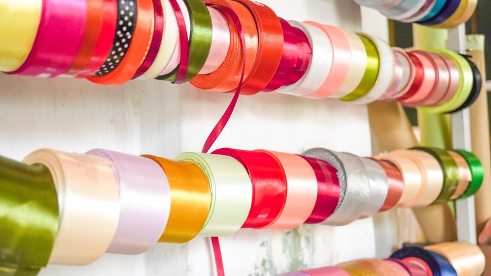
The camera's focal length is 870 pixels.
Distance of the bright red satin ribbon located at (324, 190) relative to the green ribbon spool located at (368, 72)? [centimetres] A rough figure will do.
20

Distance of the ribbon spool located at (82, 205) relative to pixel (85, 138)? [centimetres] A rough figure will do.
20

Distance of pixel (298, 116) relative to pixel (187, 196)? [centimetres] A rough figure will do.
34

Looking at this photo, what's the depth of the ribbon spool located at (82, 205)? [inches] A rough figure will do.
33

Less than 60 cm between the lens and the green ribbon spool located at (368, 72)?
No

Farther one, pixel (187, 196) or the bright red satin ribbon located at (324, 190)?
bright red satin ribbon located at (324, 190)

